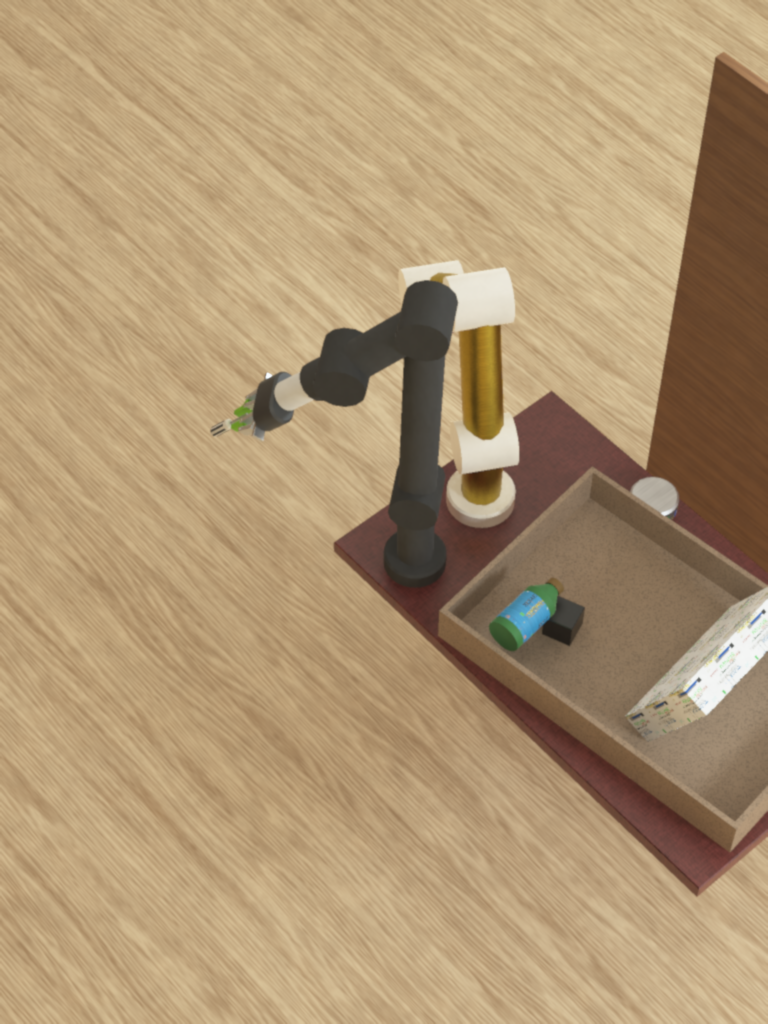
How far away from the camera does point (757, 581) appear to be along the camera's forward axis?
362.6 cm

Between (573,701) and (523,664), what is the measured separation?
106 mm

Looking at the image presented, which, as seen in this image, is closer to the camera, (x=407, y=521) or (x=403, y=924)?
(x=407, y=521)

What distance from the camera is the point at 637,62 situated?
5497mm

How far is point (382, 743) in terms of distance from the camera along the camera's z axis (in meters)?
4.327

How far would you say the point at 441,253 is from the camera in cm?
510.7

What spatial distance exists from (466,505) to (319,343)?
126.6cm

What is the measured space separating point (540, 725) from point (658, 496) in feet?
1.607

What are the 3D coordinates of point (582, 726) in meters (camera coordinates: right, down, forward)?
(0.315, 0.341, 3.492)

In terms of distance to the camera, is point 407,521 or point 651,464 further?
point 651,464

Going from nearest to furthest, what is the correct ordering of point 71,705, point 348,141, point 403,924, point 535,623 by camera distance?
point 535,623
point 403,924
point 71,705
point 348,141

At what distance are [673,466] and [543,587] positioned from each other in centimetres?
93.4

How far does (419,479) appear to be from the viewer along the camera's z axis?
3.495 m

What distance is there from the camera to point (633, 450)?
4.766 m

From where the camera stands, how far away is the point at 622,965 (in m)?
4.050

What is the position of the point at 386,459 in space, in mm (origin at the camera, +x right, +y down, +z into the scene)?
(5, -113, 4747)

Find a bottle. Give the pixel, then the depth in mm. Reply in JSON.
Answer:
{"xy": [525, 614], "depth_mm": 3543}

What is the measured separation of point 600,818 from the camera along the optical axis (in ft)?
13.882
